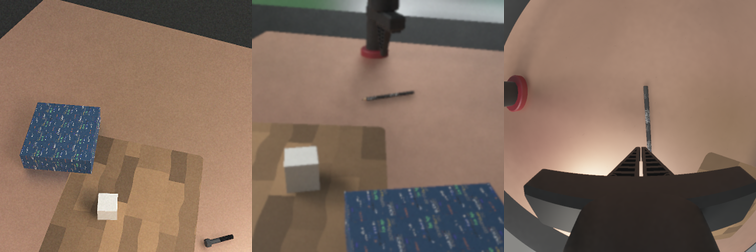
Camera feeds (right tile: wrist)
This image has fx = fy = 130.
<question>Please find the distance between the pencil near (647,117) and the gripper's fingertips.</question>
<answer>Estimated at 9.7 centimetres.</answer>
